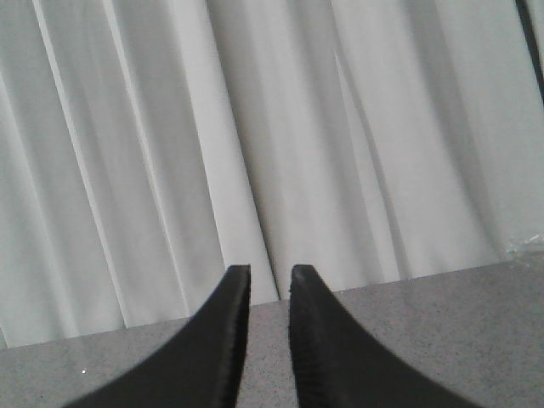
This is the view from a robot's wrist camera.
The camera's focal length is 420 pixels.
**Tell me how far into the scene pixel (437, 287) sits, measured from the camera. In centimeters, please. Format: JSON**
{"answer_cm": 74.2}

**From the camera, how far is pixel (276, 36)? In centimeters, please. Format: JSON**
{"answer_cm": 75.7}

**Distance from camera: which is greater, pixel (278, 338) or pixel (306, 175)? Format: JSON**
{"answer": "pixel (306, 175)"}

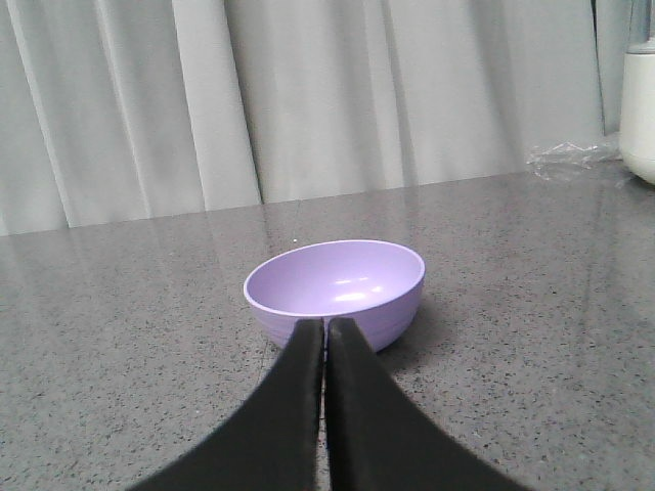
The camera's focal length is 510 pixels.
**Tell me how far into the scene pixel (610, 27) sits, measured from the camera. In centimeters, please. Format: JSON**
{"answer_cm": 73.3}

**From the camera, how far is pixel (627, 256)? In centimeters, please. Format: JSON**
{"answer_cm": 47.2}

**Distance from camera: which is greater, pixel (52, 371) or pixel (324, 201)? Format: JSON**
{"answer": "pixel (324, 201)"}

